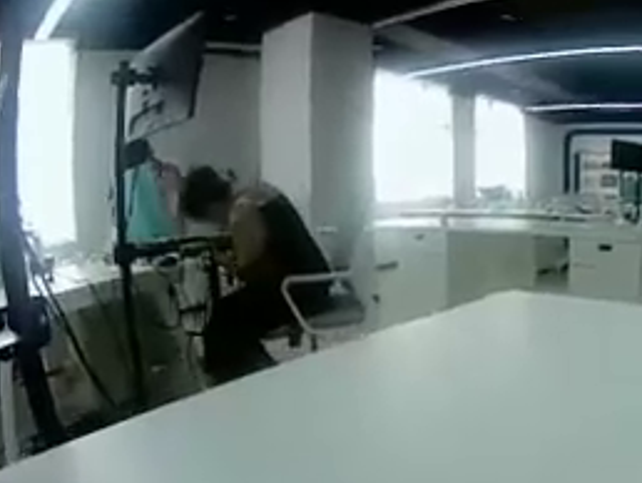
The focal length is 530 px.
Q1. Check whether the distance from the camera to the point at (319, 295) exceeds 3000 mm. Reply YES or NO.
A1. NO.

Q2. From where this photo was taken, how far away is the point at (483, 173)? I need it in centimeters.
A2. 579.3 cm from the camera.

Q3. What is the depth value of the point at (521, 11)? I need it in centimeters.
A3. 407.4 cm or so.

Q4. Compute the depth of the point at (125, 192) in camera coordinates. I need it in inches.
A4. 66.9 in.

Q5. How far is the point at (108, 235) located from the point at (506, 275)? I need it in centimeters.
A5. About 326.6 cm apart.

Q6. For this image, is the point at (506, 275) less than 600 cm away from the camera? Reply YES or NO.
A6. YES.

